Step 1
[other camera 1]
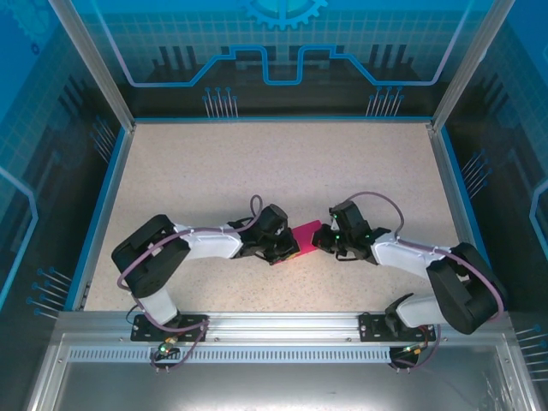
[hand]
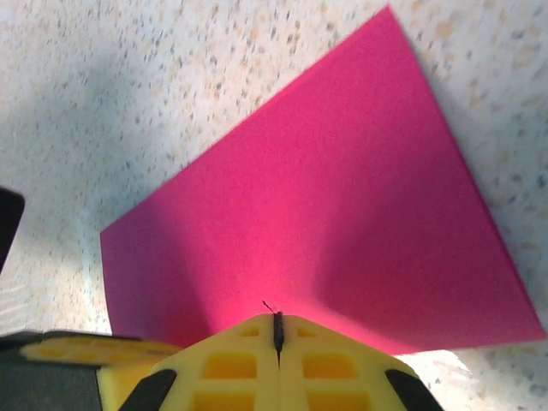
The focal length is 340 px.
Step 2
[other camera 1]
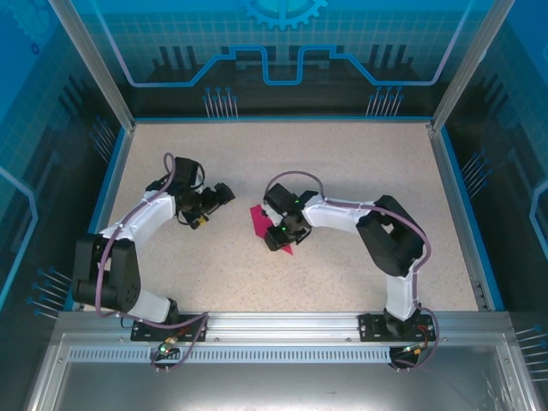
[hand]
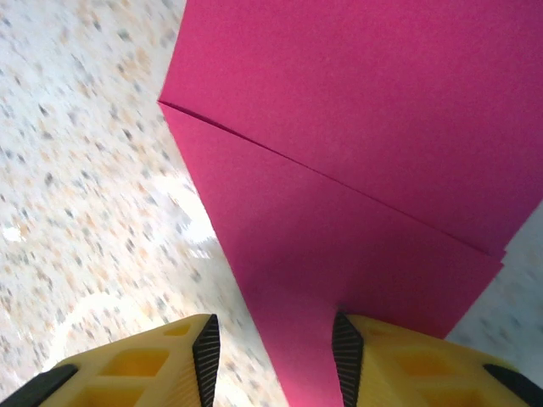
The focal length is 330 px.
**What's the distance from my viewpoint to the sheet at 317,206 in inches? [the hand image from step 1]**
around 4.5 inches

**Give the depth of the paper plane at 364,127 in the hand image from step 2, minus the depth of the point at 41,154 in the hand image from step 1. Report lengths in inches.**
-7.4 inches

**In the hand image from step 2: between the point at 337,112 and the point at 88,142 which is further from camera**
the point at 88,142

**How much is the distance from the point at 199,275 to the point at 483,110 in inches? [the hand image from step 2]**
around 3.4 inches

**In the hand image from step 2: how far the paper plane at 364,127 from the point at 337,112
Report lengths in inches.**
around 0.3 inches

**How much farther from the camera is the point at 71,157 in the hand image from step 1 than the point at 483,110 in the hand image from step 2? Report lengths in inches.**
6.3 inches

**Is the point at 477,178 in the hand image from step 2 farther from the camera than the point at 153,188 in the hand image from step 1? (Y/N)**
N

